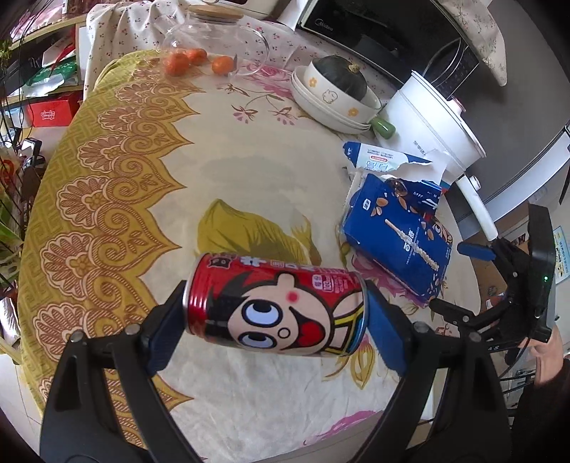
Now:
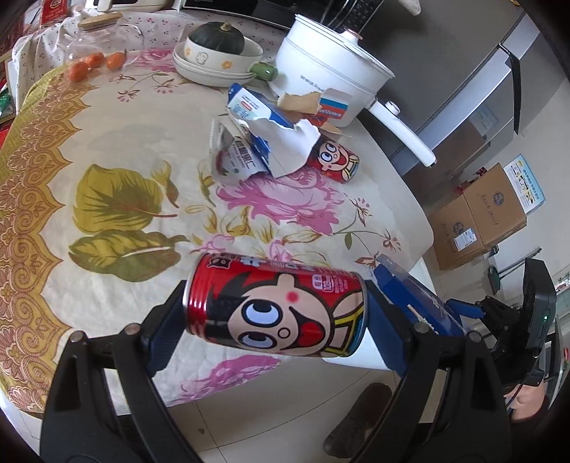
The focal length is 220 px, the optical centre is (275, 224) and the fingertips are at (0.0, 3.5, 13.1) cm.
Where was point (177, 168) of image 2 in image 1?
[316, 229]
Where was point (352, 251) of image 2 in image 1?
[433, 322]
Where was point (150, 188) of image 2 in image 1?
[293, 247]
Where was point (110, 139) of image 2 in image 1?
[233, 168]
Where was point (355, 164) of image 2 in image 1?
[450, 244]
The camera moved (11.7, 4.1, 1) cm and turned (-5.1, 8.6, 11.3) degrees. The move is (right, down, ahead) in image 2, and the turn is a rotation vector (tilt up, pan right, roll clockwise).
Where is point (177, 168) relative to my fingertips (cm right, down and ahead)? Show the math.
In image 1: (316, 229)
Lens distortion: too large to triangulate
Estimated depth ≈ 22.3 cm
Right of the camera ≈ -11.0 cm
Down from the camera ≈ -6.2 cm
Offset = (right, down, depth) - fingertips = (-11.0, -6.2, 22.3) - (0.0, 3.5, 13.1) = (-11.0, -9.7, 9.2) cm
Would closing now pinch that exact spot? no
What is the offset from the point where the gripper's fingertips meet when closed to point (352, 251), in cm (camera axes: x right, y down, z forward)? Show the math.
In image 1: (433, 322)
Lens distortion: too large to triangulate
Estimated depth ≈ 26.9 cm
Right of the camera ≈ 9.9 cm
Down from the camera ≈ 3.6 cm
Offset = (right, down, depth) - fingertips = (9.9, 3.6, 26.9) - (0.0, 3.5, 13.1) = (9.9, 0.1, 13.8) cm
Would closing now pinch that exact spot? no
